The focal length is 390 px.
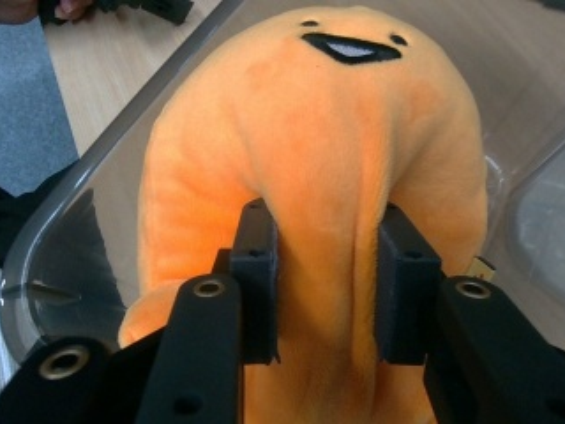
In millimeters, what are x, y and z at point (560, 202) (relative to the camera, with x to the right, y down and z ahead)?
(171, -6, 236)

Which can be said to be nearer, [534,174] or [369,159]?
[369,159]

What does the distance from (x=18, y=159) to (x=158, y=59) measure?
105.5cm

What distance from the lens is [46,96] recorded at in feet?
4.028

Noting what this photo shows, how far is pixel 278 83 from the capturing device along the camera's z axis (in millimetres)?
88

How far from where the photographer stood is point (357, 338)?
8.9 cm

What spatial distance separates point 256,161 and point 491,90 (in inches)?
9.96

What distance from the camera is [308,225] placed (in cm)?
8.7

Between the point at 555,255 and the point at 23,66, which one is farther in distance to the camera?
the point at 23,66

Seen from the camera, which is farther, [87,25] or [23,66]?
[23,66]

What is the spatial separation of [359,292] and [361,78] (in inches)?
1.93

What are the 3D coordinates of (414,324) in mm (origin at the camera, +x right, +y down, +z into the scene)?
(27, 23, 78)

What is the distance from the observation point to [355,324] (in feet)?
0.293

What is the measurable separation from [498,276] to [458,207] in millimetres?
136

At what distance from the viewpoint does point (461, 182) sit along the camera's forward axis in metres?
0.112

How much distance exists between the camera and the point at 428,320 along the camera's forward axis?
0.076 m

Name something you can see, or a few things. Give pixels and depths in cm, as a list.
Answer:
- orange plush toy (331, 151): 8.5 cm

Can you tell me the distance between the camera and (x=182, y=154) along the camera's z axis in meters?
0.103
